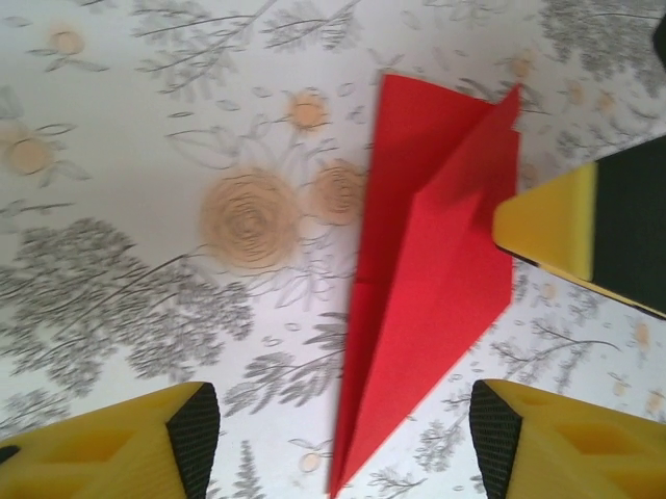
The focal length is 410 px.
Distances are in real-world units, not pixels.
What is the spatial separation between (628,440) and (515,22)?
0.787ft

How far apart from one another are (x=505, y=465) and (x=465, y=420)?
0.465 feet

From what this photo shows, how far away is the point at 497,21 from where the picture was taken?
0.741ft

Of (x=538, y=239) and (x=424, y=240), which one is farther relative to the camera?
(x=424, y=240)

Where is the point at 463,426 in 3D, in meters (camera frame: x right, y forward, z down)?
(0.064, 0.205, 0.090)

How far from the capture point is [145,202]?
0.489 feet

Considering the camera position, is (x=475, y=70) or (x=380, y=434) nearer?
(x=380, y=434)

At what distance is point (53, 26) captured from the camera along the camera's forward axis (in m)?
0.139

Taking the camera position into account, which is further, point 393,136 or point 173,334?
point 393,136

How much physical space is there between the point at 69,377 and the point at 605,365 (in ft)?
0.935

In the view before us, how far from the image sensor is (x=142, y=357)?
0.146 metres

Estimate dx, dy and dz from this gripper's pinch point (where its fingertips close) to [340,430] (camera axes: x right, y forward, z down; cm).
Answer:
(0.0, 8.1, 4.4)

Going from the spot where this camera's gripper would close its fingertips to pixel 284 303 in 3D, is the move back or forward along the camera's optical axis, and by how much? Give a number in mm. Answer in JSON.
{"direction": "forward", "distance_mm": 75}

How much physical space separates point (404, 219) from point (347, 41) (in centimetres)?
8.7

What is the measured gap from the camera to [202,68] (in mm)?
159

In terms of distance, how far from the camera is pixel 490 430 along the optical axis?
82mm

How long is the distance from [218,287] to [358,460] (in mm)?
96

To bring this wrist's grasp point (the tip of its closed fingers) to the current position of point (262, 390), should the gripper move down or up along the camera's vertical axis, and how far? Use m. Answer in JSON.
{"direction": "down", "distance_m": 0.023}

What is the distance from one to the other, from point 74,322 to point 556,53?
0.287 m

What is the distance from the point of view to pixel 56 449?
2.50 inches

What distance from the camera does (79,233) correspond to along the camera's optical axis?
140 mm

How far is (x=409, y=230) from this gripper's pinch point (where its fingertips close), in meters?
0.082

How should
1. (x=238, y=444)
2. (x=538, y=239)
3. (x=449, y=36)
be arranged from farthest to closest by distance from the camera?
(x=449, y=36) → (x=238, y=444) → (x=538, y=239)

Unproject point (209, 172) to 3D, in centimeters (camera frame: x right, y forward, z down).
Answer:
(-5.0, 15.9, -3.1)

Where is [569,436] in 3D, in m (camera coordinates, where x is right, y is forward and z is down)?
(0.041, 0.070, 0.032)

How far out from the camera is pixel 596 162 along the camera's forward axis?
0.119 m

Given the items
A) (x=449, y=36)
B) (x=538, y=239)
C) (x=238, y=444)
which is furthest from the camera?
(x=449, y=36)
